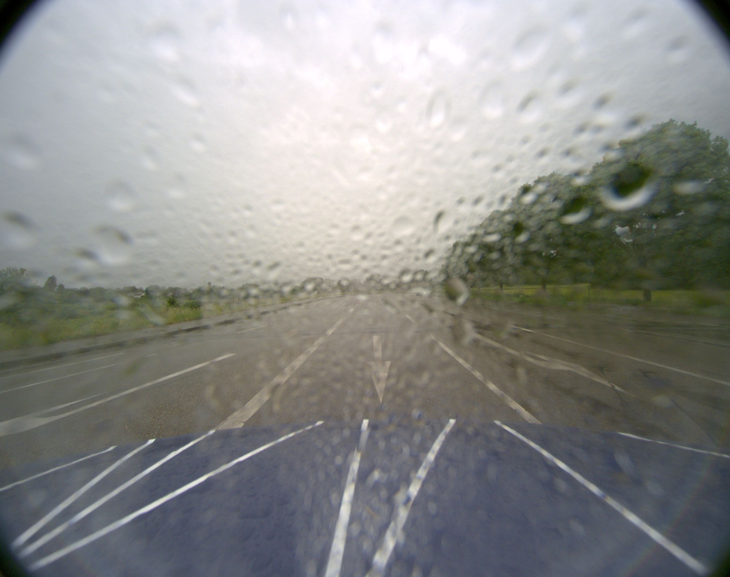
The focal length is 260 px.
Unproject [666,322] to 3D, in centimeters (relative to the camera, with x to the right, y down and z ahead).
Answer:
(1284, 131, 1097)

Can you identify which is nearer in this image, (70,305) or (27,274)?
(27,274)

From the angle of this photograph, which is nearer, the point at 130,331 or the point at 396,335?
the point at 396,335

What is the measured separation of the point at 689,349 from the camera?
20.4 ft

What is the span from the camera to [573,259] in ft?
73.8

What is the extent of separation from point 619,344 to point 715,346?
7.21ft

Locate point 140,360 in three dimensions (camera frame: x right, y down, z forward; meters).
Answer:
(-6.21, 1.91, 7.06)

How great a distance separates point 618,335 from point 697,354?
2.25m

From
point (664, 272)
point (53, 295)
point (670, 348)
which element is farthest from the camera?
point (664, 272)

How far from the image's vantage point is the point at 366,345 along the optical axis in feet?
24.6

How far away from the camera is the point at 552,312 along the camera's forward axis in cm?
1713

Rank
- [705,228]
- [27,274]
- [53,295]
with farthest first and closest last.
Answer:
[53,295] → [27,274] → [705,228]

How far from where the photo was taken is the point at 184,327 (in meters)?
12.7

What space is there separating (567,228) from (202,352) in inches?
890

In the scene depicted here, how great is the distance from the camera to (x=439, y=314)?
48.3ft

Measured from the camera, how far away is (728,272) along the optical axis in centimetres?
3431

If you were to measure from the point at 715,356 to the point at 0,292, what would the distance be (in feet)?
166

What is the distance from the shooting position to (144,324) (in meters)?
12.6

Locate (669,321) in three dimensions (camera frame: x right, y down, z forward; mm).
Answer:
(13104, 1282, 11083)

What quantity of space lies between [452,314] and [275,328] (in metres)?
9.37

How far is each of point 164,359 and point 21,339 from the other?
5.97 meters

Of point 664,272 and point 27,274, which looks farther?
point 664,272

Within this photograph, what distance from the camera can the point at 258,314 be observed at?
724 inches
